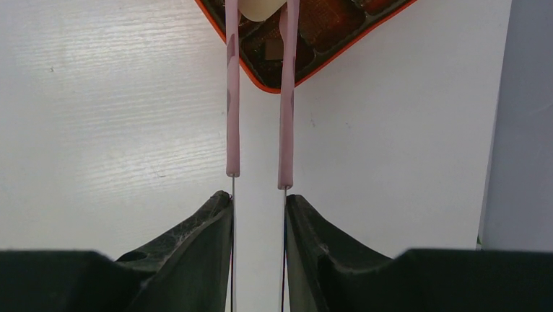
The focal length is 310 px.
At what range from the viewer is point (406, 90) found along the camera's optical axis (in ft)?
0.977

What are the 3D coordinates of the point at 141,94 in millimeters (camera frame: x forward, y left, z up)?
(266, 117, 54)

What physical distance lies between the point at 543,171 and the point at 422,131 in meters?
0.134

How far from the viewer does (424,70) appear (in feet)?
0.962

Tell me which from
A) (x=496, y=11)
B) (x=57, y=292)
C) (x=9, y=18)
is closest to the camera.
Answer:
(x=57, y=292)

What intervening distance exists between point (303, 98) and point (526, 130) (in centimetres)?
24.5

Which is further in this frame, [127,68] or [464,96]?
[464,96]

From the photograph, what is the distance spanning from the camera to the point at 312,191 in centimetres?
32.2

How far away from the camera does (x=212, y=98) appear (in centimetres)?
27.6

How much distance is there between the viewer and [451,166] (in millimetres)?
334

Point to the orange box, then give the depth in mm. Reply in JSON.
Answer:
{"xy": [335, 50], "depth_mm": 220}

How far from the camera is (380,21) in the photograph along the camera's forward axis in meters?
0.215

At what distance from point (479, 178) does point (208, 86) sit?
0.301 meters

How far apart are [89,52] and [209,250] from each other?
24.3 centimetres

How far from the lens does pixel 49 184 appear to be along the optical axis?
0.928ft

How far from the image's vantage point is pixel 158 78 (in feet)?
0.863

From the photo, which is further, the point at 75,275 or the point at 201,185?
the point at 201,185

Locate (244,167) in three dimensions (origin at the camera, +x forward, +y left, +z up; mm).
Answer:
(303, 32, -11)
